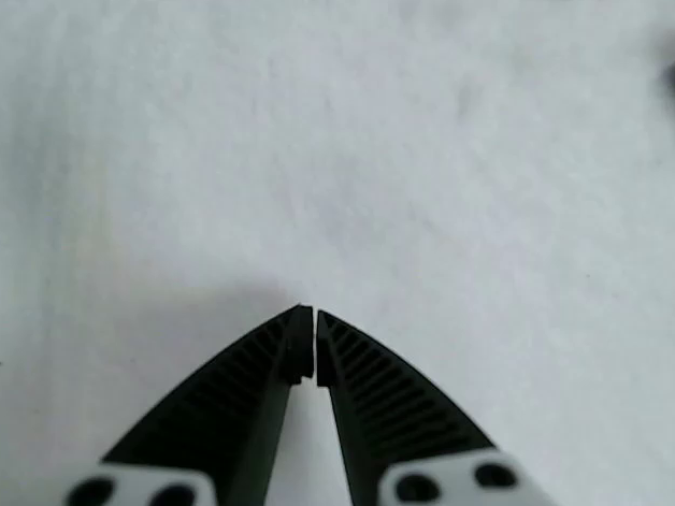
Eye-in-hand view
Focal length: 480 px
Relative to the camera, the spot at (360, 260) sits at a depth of 5.5 in.
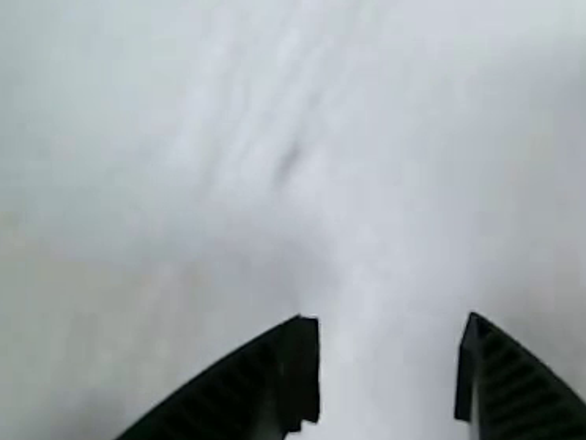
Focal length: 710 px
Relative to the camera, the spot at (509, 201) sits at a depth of 7.2 in.
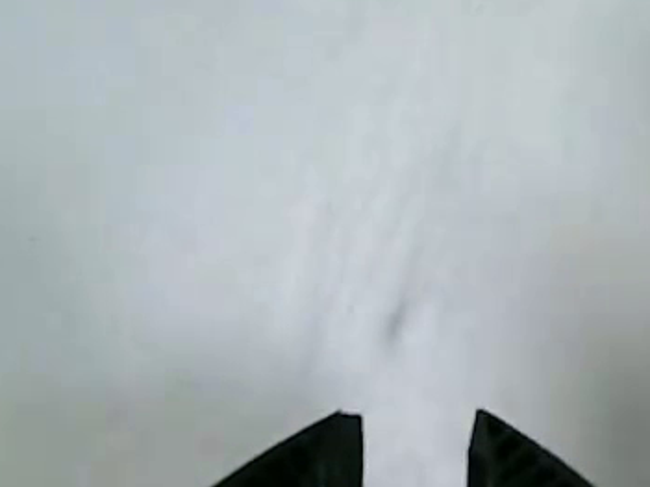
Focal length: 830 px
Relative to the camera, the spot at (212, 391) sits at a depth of 7.6 in.
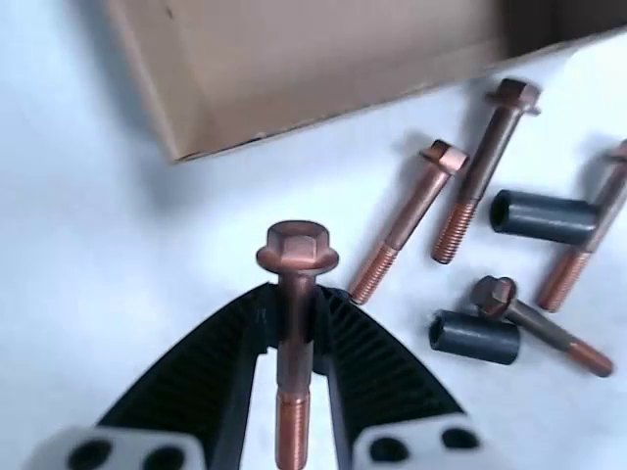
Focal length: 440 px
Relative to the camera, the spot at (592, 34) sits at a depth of 5.9 in.
